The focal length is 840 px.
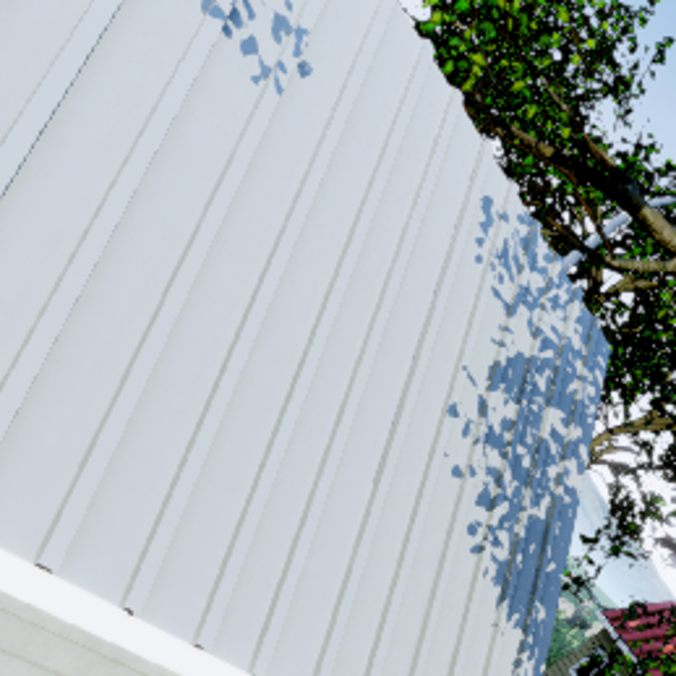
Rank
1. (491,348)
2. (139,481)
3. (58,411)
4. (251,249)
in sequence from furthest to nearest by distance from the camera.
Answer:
(491,348)
(251,249)
(139,481)
(58,411)

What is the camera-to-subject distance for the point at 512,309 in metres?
7.28

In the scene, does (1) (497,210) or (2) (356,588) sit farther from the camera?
(1) (497,210)

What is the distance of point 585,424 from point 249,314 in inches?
181

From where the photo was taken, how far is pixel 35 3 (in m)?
4.28

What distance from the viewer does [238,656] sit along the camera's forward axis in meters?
4.46

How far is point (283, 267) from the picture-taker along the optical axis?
518 centimetres

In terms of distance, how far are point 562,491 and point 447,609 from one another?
2.10 metres

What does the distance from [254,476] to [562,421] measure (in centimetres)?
404

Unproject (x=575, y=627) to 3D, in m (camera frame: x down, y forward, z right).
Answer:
(17.56, 47.63, 14.44)

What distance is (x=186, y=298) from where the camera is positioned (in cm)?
464

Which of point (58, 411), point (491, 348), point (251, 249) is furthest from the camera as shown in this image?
point (491, 348)

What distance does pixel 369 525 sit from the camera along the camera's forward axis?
5402mm

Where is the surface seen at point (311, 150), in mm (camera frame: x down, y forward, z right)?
(-1135, 5636, -149)

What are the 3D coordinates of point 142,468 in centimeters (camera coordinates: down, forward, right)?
(68, 422, -98)

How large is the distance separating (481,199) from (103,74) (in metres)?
3.60

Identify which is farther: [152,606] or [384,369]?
[384,369]

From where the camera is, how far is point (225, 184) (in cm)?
494

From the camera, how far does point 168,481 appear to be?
4.33m

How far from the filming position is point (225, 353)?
15.7ft

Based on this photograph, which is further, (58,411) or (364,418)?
(364,418)

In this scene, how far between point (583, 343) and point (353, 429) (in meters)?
3.78

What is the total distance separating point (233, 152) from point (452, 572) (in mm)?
3339
